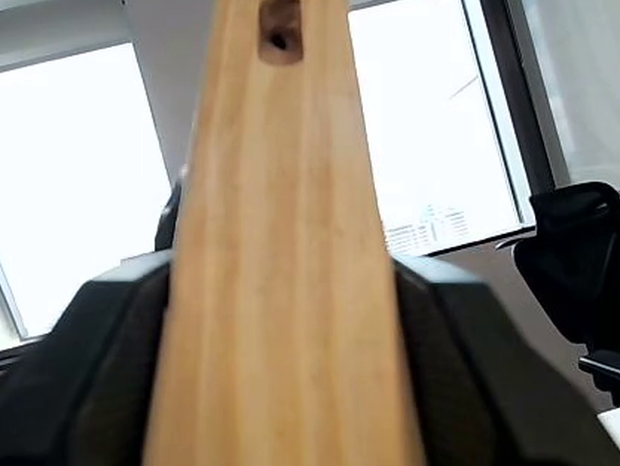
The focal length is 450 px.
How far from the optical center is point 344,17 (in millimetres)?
97

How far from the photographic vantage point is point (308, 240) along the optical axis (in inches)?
3.13

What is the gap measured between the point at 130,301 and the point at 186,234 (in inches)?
0.71

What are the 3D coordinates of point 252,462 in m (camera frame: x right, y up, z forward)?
(-0.009, -0.034, 0.065)

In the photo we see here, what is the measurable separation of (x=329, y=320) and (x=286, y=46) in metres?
0.05

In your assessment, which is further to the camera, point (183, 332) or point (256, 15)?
point (256, 15)

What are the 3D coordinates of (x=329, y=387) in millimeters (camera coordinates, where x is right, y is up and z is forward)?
(3, -24, 70)

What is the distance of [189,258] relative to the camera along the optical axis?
0.257 ft

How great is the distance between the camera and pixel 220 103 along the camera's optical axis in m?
0.09

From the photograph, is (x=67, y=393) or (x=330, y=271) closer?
(x=67, y=393)

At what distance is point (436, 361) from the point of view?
68 mm

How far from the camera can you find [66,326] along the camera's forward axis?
6.2 cm

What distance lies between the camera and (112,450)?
0.06 meters

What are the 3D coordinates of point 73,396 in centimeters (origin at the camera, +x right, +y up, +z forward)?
(-3.0, -2.1, 5.4)

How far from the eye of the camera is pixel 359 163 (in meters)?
0.09

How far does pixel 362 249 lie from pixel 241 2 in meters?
0.06

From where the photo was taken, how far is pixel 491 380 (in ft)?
0.19

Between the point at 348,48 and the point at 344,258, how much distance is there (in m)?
0.04

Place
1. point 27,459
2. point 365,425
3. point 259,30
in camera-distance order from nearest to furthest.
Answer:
point 27,459
point 365,425
point 259,30

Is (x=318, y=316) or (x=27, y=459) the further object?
(x=318, y=316)

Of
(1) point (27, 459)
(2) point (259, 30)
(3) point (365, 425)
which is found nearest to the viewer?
(1) point (27, 459)

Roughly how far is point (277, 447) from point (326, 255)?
3.2 centimetres
